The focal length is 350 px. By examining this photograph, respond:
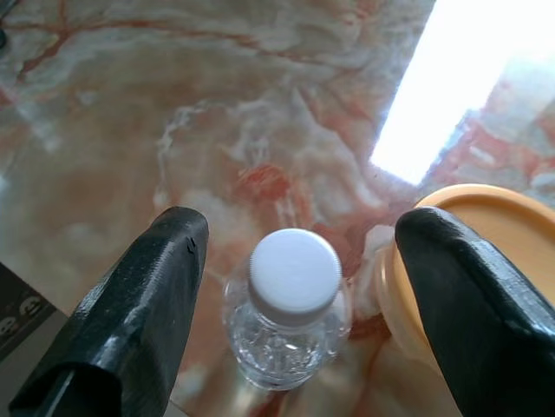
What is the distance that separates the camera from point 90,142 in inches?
11.93

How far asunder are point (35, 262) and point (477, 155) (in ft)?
1.211

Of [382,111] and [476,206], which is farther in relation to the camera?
[382,111]

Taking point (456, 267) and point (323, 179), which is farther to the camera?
point (323, 179)

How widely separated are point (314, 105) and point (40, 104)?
10.08 inches

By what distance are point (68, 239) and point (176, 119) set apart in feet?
0.448

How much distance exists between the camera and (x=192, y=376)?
0.209 meters

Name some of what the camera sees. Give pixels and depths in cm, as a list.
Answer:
- white cap [295, 275]: 9.9 cm

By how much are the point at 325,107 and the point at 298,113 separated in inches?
1.12

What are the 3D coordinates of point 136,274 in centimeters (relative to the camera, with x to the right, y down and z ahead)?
(-2.7, 1.3, 6.6)

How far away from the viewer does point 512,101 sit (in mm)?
368

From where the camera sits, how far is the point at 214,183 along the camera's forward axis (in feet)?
0.936

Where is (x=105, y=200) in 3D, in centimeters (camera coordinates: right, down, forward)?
(-13.6, -0.5, 27.2)

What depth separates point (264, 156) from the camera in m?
0.304

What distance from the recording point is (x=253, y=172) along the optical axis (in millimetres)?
294

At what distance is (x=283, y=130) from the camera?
322mm

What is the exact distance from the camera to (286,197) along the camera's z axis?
0.282 metres

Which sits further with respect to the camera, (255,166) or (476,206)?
(255,166)
